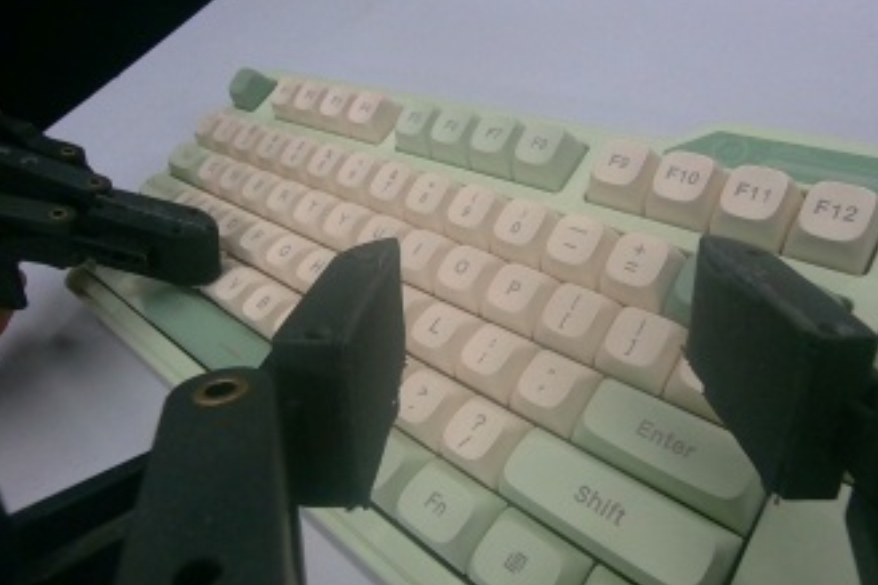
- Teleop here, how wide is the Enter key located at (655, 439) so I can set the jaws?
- About 1.7 cm, judging by the image.
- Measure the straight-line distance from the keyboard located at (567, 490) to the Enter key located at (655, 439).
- 2.2 cm or so.
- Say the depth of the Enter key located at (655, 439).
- Its depth is about 12.4 cm.
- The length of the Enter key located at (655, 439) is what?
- close to 3.9 cm
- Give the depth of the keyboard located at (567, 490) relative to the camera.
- I'd say 12.4 cm.
